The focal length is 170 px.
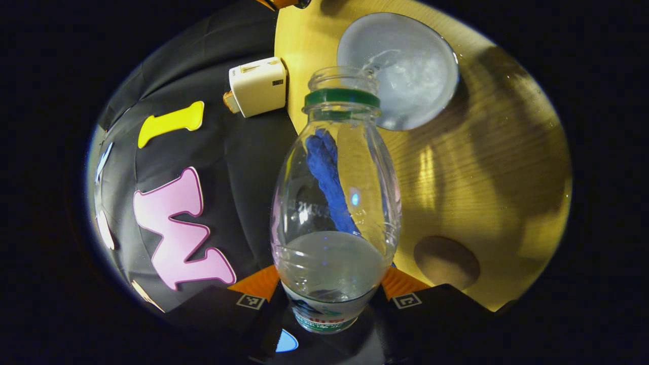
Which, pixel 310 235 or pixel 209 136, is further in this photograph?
pixel 209 136

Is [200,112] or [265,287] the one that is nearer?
[265,287]

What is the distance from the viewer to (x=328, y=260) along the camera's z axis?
65 millimetres

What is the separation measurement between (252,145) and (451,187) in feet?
1.54

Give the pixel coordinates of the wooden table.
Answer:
(487,167)

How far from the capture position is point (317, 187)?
6.2 cm

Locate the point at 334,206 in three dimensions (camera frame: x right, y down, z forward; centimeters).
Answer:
(0.4, 0.9, 6.2)

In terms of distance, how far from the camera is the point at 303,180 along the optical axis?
2.53 inches

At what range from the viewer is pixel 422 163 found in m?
0.12

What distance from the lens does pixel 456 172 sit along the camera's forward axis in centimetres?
9.2

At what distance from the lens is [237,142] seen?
417 mm

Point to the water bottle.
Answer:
[336, 203]

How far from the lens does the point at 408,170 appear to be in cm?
14.3

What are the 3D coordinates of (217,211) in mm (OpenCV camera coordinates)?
(-277, 78, 349)

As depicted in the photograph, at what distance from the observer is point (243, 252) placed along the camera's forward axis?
1.127ft

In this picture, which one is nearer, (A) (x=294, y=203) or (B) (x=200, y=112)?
(A) (x=294, y=203)

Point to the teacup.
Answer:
(405, 66)

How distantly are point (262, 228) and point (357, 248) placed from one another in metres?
0.37

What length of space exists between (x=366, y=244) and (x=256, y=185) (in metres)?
0.39

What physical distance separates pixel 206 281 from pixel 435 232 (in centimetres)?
51.7
